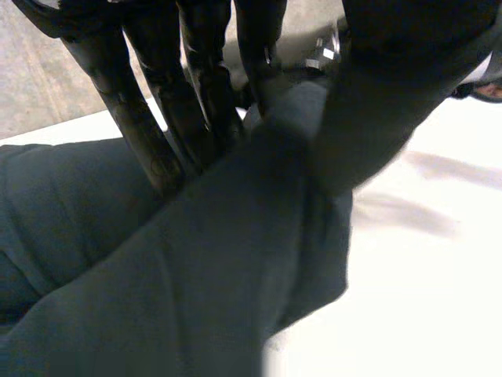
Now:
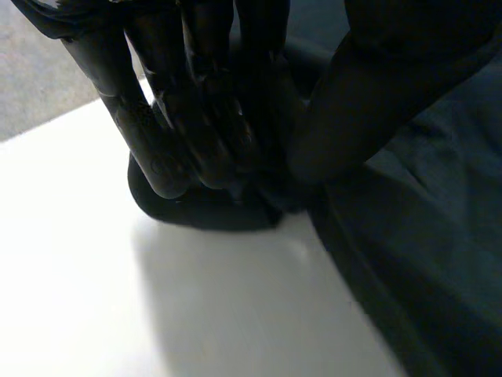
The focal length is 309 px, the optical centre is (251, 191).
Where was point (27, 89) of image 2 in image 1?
out of view
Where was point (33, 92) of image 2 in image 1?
out of view
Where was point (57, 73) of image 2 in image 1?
out of view
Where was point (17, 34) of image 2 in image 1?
out of view
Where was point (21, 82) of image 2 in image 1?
out of view
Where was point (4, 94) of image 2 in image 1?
out of view
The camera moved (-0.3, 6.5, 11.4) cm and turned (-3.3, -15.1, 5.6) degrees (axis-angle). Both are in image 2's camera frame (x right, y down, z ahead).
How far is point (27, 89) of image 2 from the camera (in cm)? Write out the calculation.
Match in image 1: out of view, so can't triangulate
Estimated depth ≈ 53.9 cm
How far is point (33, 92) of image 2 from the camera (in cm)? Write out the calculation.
Match in image 1: out of view, so can't triangulate
Estimated depth ≈ 54.5 cm
